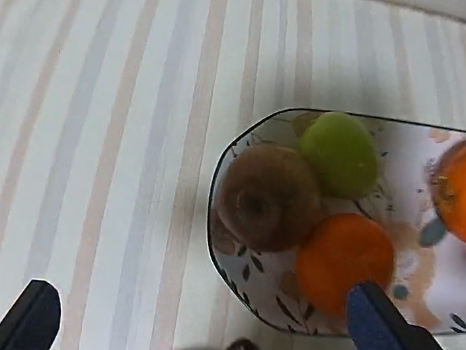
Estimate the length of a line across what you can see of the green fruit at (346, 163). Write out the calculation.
Actual span ≈ 5.8 cm
Edges: (319, 116), (364, 194)
Span in pixels = √((364 - 319)² + (194 - 116)²) = 90 px
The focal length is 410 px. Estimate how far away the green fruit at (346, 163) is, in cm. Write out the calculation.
Distance from the camera = focal length · actual span / span in pixels = 410 · 5.8 / 90 = 26.4 cm
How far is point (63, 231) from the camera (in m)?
0.287
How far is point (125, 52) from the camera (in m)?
0.340
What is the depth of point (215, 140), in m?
0.308
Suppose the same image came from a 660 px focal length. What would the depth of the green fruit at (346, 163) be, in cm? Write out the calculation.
Distance from the camera = focal length · actual span / span in pixels = 660 · 5.8 / 90 = 42.5 cm
